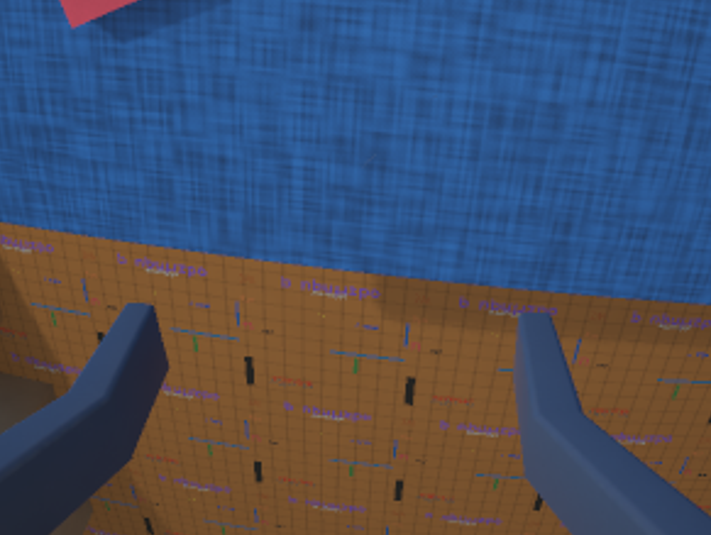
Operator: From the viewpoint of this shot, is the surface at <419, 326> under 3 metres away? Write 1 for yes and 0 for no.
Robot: 1
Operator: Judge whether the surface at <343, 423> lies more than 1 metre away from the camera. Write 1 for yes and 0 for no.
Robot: 1
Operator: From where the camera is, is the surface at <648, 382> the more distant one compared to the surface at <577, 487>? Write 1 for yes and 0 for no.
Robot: 1
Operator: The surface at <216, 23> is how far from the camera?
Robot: 0.37 metres.
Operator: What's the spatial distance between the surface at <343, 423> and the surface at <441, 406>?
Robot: 0.22 metres.
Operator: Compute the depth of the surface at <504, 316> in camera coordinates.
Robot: 1.39 metres.
